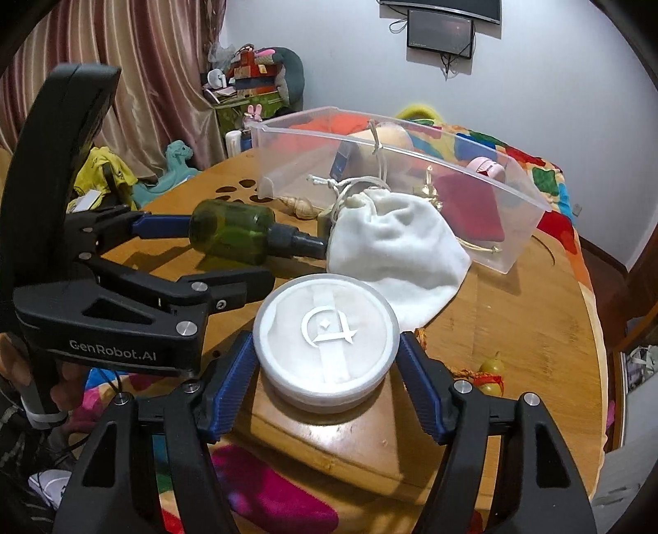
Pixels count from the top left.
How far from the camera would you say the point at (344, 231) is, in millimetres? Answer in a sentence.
The point at (344, 231) has a depth from the camera of 145 millimetres.
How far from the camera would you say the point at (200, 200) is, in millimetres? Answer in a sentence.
The point at (200, 200) has a depth from the camera of 249 millimetres.
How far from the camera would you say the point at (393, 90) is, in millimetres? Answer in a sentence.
The point at (393, 90) has a depth from the camera of 1297 millimetres.
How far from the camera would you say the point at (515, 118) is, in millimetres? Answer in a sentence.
The point at (515, 118) has a depth from the camera of 1005 millimetres.
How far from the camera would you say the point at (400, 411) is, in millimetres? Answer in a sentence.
The point at (400, 411) has a depth from the camera of 106 millimetres.
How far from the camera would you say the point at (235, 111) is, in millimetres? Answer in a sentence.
The point at (235, 111) has a depth from the camera of 1404 millimetres.
